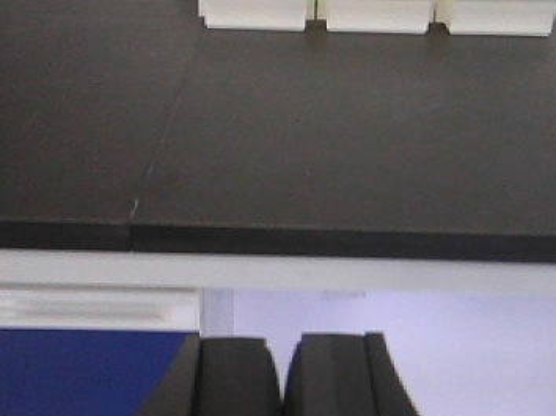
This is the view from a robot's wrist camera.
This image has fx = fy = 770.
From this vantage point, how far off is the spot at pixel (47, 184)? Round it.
Looks like 22 in.
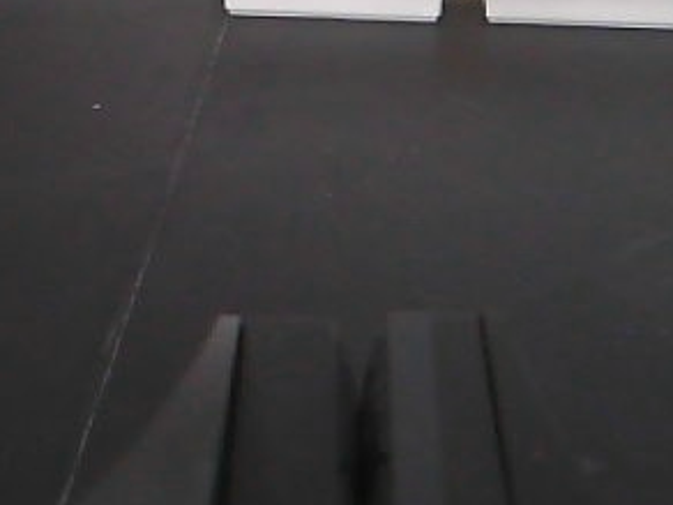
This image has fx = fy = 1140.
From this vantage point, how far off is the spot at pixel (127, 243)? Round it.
Looks like 18 in.
